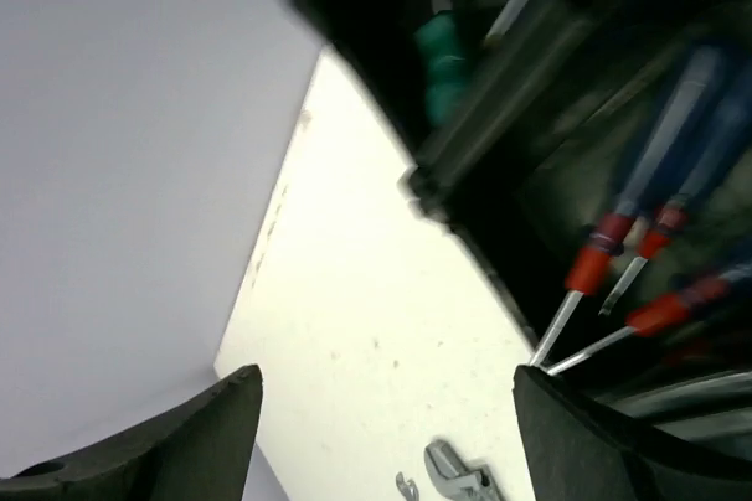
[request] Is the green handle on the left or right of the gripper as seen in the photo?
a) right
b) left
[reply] a)
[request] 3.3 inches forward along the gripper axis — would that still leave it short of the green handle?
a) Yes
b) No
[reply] a)
